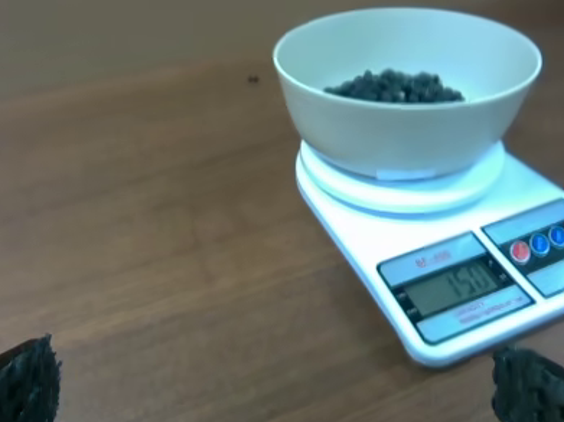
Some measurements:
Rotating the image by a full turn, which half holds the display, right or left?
Right
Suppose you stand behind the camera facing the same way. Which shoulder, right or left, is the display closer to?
Right
